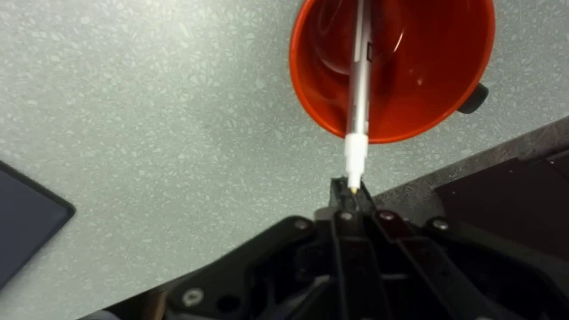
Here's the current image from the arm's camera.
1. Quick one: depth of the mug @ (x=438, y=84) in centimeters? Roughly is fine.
17
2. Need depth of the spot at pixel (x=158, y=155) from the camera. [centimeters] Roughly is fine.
27
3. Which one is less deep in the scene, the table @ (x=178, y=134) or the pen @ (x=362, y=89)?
pen
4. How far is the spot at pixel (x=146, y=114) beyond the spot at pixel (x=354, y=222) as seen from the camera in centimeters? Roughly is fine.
13
